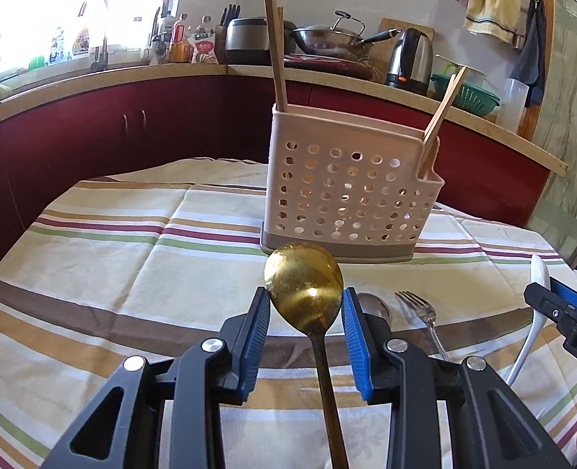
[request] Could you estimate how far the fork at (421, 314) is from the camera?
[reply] 226 mm
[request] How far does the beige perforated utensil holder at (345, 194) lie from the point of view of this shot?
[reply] 239 mm
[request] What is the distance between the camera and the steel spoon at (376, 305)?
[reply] 224 mm
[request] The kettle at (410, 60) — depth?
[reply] 625 mm
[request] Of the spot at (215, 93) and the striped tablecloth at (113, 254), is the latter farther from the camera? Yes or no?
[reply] No
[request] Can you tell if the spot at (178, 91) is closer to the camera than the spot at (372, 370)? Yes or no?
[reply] No
